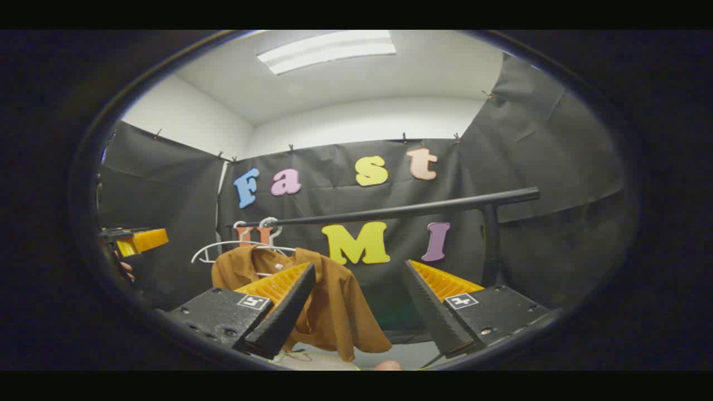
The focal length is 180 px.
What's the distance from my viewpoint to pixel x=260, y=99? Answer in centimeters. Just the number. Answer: 169.9
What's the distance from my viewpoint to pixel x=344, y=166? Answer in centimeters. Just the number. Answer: 123.7
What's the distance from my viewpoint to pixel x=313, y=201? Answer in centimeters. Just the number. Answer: 119.0
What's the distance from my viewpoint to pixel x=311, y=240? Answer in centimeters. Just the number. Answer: 112.4
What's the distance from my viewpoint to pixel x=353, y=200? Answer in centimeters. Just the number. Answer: 116.1
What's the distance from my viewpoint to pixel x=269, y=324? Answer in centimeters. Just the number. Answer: 6.3
